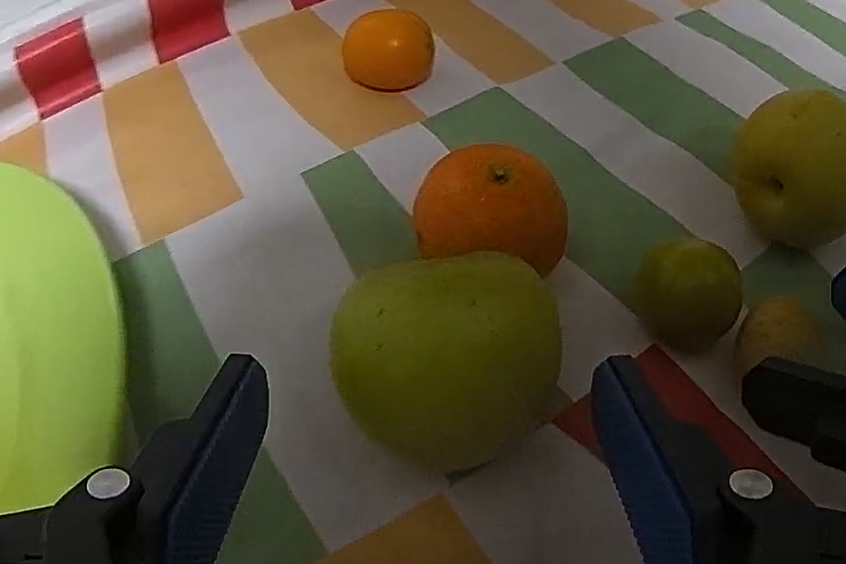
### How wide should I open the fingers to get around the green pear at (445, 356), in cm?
The green pear at (445, 356): about 5 cm.

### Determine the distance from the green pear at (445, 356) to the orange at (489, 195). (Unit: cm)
It comes to 5 cm.

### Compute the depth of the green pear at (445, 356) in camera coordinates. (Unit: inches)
Estimated at 4 in.

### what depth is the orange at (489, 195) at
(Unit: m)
Close to 0.15 m.

